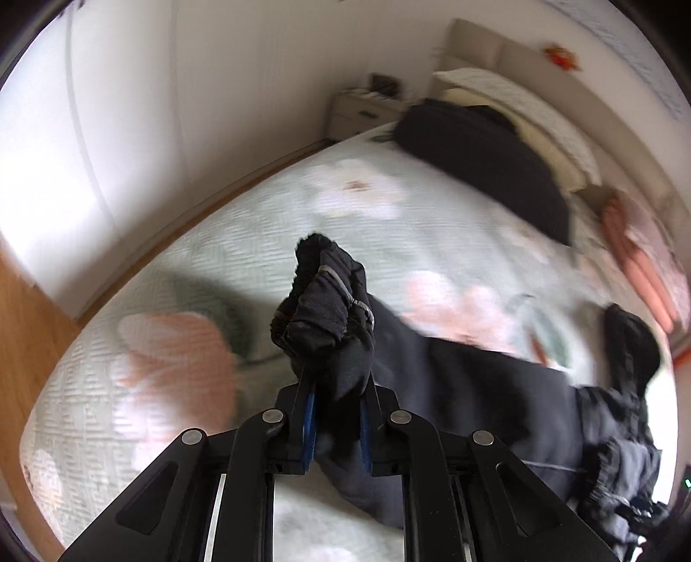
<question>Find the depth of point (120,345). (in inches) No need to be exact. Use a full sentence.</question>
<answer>Looking through the camera, point (120,345) is about 8 inches away.</answer>
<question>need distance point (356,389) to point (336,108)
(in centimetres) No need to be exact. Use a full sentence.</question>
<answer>The actual distance between point (356,389) and point (336,108) is close to 166 centimetres.</answer>
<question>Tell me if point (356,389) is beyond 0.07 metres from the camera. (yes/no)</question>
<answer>Yes.</answer>
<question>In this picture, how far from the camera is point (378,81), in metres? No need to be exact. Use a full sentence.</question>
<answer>Point (378,81) appears at a camera distance of 1.30 metres.</answer>
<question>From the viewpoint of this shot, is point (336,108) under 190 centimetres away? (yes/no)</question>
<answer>Yes.</answer>
